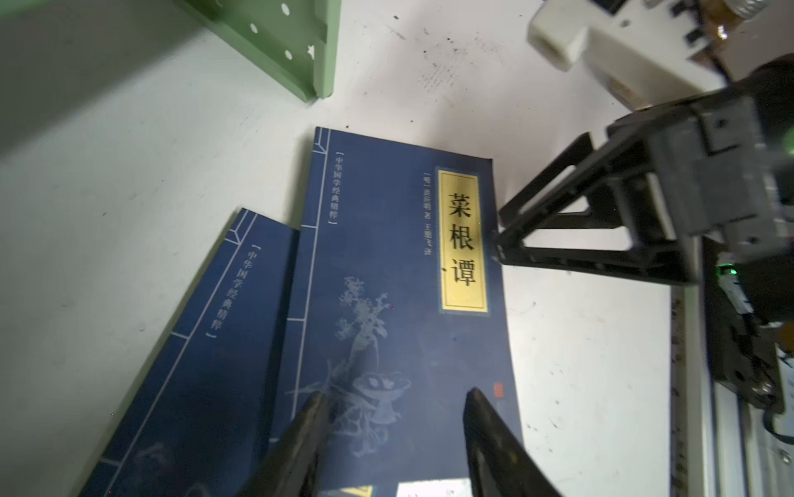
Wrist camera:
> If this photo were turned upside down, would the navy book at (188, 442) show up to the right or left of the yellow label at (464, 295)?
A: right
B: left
A
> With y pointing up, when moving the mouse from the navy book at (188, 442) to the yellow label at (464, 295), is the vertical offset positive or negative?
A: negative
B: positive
B
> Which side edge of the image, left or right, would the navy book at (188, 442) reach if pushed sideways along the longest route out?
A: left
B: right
B
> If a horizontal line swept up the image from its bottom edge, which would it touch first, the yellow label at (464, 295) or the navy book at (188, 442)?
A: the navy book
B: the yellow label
A
